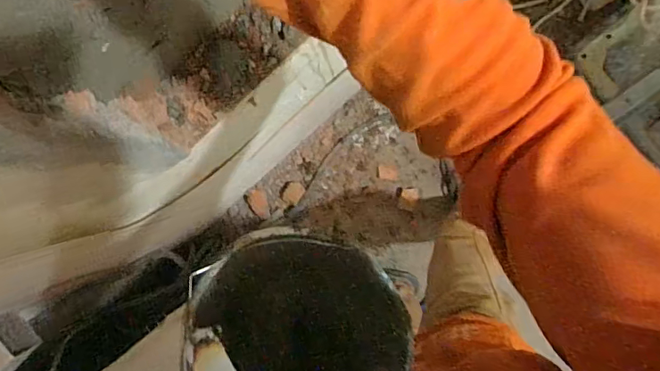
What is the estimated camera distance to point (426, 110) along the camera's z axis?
0.29 m

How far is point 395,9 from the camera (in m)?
0.24

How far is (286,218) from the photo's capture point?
1563mm

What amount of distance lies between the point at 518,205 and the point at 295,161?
4.137ft

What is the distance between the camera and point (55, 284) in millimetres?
722

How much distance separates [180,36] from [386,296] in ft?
1.34

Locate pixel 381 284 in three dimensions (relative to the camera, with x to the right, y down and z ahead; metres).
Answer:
(0.059, 0.116, 0.583)

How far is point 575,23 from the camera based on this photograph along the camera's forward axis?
4.502ft

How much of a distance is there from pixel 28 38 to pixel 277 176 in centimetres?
115.8

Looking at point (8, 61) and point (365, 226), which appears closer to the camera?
point (8, 61)

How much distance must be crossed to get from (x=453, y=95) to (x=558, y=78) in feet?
0.20

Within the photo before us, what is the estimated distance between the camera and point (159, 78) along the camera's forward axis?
0.62 meters

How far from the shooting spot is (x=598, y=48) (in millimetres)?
1259

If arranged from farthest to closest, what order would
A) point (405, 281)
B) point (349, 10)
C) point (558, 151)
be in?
point (405, 281), point (558, 151), point (349, 10)

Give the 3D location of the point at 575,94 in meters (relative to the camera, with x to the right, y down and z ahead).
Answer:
(0.139, -0.052, 0.295)

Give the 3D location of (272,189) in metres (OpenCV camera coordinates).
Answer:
(-0.180, 0.013, 1.538)

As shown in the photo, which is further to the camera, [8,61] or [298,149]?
[298,149]

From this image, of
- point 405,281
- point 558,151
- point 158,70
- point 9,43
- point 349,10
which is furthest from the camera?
point 405,281

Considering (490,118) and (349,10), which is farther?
(490,118)

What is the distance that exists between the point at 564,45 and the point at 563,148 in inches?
49.80

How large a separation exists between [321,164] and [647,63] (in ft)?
2.81

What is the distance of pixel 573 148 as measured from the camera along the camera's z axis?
0.918ft

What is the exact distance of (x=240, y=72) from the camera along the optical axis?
646 mm
